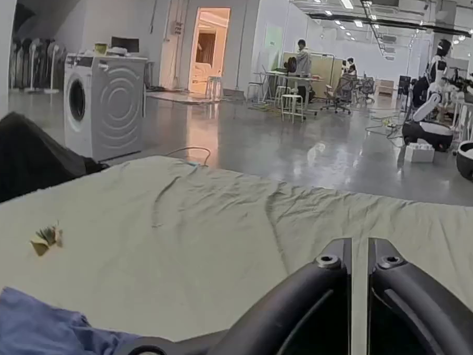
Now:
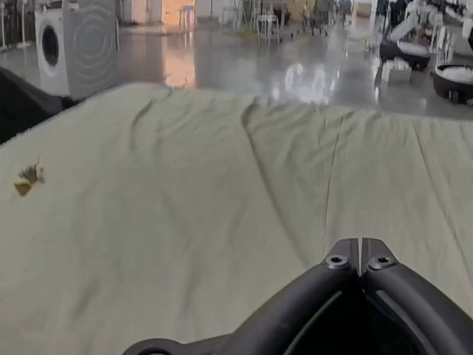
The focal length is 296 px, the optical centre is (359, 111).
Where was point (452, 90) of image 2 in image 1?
out of view
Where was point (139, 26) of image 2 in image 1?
[166, 92]
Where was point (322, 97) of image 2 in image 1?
[344, 177]
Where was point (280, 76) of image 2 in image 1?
[302, 154]
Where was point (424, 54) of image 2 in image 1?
[446, 133]
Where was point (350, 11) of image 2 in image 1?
[373, 89]
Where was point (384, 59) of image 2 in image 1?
[407, 140]
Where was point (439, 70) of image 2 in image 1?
[462, 150]
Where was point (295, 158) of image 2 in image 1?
[319, 252]
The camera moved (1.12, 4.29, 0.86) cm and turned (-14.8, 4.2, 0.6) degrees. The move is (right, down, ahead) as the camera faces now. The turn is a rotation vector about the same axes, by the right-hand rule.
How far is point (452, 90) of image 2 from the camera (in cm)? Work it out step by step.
Match in image 1: out of view, so can't triangulate
Depth by eye ≈ 280.8 cm
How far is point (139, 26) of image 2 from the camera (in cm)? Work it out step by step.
Match in image 1: (166, 92)
Lens distortion: too large to triangulate
Depth by eye ≈ 548.1 cm
